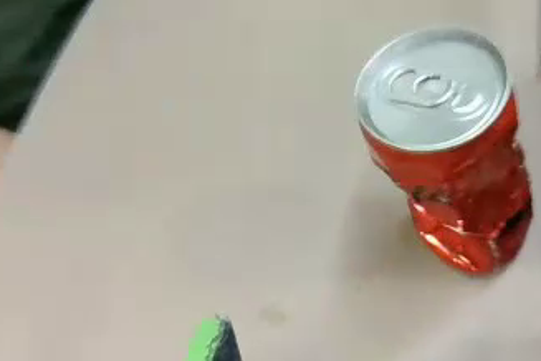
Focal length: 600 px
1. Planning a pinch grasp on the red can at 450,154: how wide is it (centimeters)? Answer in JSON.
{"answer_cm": 4.5}
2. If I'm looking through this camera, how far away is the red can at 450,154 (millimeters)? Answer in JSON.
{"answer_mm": 175}
